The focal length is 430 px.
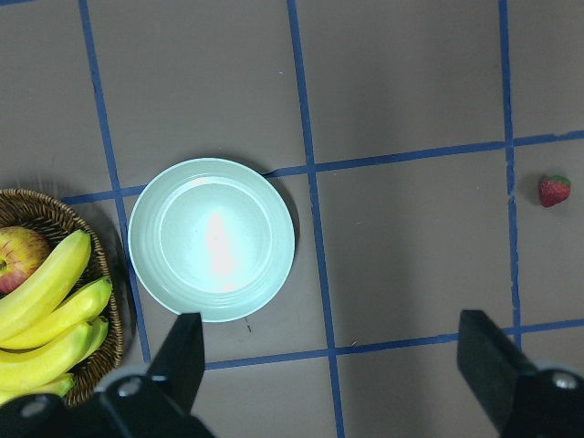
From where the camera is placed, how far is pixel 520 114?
50.3 centimetres

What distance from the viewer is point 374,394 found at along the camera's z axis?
557 millimetres

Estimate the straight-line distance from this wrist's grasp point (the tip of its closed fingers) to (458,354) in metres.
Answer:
0.046

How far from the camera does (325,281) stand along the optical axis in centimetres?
53.4

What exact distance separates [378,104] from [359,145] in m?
0.052

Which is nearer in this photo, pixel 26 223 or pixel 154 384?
pixel 154 384

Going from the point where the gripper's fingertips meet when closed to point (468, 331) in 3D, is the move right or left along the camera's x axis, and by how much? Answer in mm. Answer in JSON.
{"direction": "right", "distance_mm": 42}

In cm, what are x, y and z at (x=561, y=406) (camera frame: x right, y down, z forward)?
(5.5, 4.0, 9.0)

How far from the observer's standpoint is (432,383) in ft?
1.819

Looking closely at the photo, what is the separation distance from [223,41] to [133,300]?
334 mm

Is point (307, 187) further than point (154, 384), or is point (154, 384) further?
point (307, 187)

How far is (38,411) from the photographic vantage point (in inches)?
3.57

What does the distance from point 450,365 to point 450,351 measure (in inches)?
0.74

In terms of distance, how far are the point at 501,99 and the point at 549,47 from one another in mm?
79

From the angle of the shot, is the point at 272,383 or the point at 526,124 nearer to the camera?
the point at 526,124

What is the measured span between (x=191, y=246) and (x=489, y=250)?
36.7 cm

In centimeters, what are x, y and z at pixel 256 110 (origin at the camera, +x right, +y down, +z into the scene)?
(-5.0, -12.6, 50.3)

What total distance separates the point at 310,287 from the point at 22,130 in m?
0.396

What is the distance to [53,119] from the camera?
1.658 ft

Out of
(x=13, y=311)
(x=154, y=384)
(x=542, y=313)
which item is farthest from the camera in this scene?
(x=542, y=313)

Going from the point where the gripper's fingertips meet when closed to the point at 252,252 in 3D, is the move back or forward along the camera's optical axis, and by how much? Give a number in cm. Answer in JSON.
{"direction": "forward", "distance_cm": 36.2}

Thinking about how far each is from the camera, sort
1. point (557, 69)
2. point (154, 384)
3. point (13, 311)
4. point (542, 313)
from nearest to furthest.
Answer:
1. point (154, 384)
2. point (13, 311)
3. point (557, 69)
4. point (542, 313)

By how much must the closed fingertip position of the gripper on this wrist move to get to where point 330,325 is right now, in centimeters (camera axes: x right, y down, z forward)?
(2.8, 9.9, 38.4)

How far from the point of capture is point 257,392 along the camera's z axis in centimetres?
55.7

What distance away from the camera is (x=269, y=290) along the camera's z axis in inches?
20.24

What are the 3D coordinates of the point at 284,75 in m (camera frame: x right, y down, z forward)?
(-0.018, -0.165, 0.497)

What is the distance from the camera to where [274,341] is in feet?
1.792
